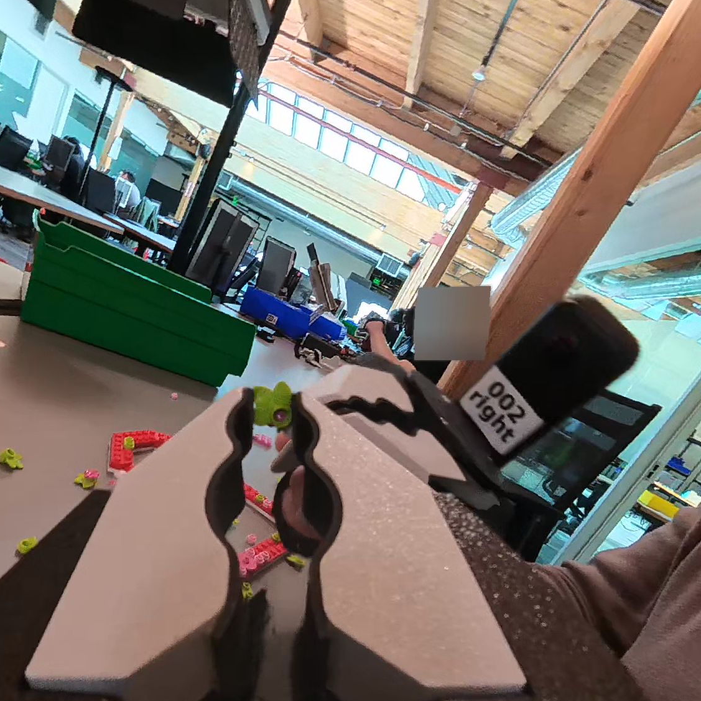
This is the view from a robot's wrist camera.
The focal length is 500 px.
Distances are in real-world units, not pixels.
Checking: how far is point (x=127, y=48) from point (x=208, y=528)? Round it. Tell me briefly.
Straight line: 81 cm.
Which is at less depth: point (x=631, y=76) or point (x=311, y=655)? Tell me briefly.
Should be point (x=311, y=655).
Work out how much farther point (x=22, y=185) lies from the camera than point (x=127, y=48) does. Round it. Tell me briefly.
About 187 cm.
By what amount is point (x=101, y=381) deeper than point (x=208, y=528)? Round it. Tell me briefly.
Around 41 cm, I think.
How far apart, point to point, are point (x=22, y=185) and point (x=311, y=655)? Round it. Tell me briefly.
Best guess: 305 cm.
